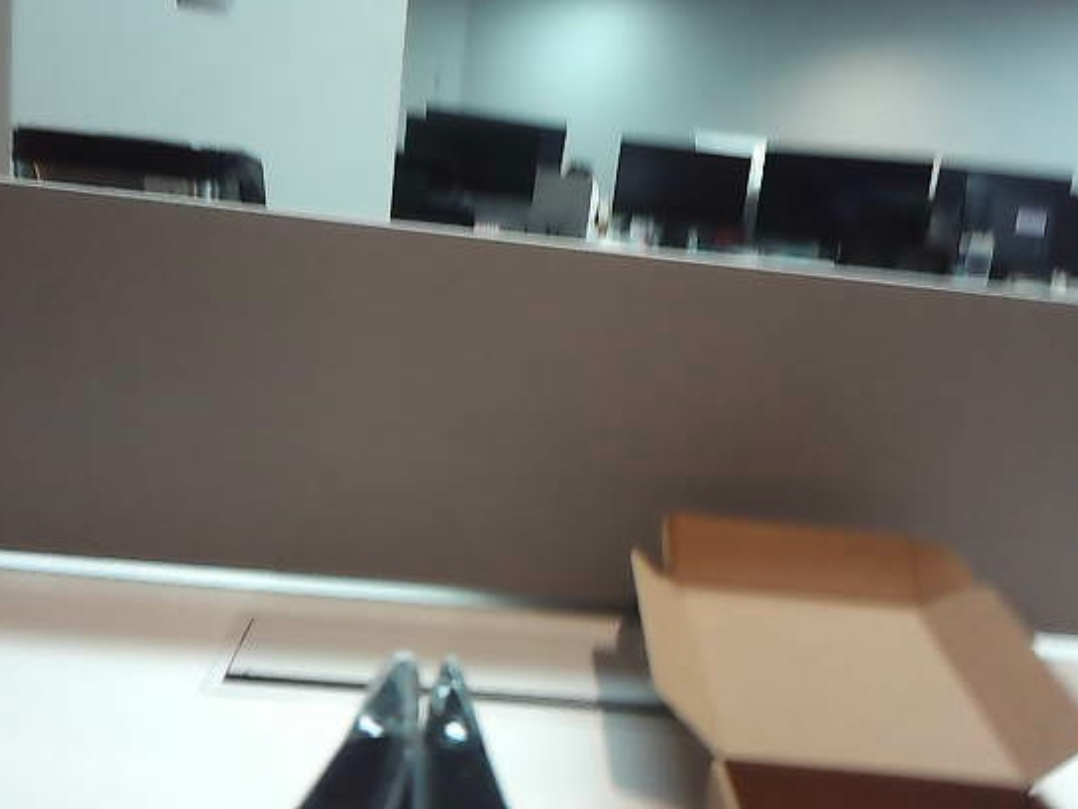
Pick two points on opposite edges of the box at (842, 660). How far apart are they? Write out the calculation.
True size ≈ 28.1 cm
Edges: (648, 660), (1041, 660)
Apparent size = 1041 − 648 = 393 px
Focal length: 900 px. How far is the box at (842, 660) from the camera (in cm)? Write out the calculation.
Depth = focal length × true size ÷ apparent size = 900 × 28.1 ÷ 393 = 64.4 cm
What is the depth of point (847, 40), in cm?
510.8
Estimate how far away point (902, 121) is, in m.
5.083
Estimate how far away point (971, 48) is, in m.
4.939
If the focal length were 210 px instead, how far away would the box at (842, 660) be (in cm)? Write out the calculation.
Depth = focal length × true size ÷ apparent size = 210 × 28.1 ÷ 393 = 15.0 cm
